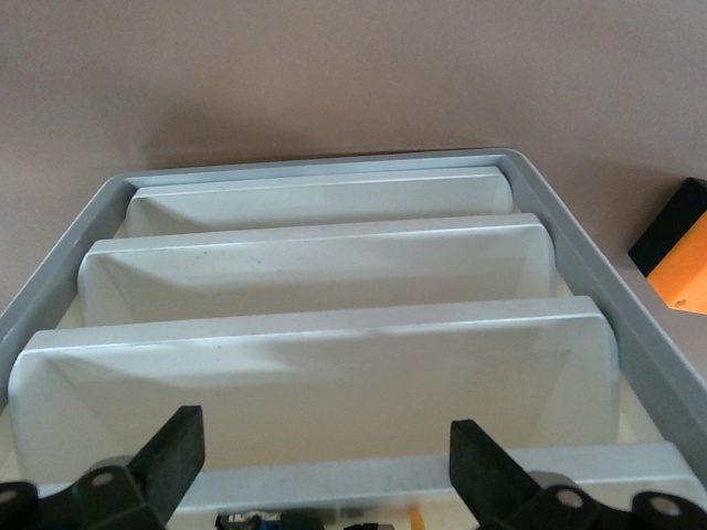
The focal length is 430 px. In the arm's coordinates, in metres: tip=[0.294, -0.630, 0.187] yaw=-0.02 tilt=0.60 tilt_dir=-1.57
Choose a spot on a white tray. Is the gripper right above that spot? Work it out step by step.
White tray: at (355, 265)
Where the gripper would land: (330, 431)
Gap right in the image ≈ 0.012 m
Gap up in the image ≈ -0.002 m
Image right, in the arm's axes = (cos(yaw), sin(yaw)) = (cos(-0.02), sin(-0.02)) = (1.000, -0.020)
Image up, in the arm's axes = (-sin(yaw), cos(yaw)) = (0.020, 1.000)
Move = gap right × image right + gap up × image up = 0.012 × (1.000, -0.020) + (-0.002) × (0.020, 1.000) = (0.012, -0.002) m
Goal = tip + move = (0.294, -0.630) + (0.012, -0.002) = (0.306, -0.632) m
Length of the move = √(0.012² + (-0.002)²) = 0.012 m
Lined up (within 0.02 m)? 0.012 < 0.02, so yes
